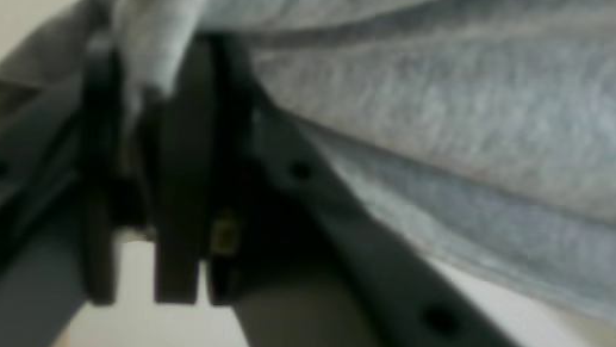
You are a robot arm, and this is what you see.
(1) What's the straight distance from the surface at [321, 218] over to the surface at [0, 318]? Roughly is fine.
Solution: 40 mm.
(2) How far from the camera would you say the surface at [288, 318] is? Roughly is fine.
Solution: 87 mm.
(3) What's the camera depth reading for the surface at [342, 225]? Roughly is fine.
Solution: 79 mm.
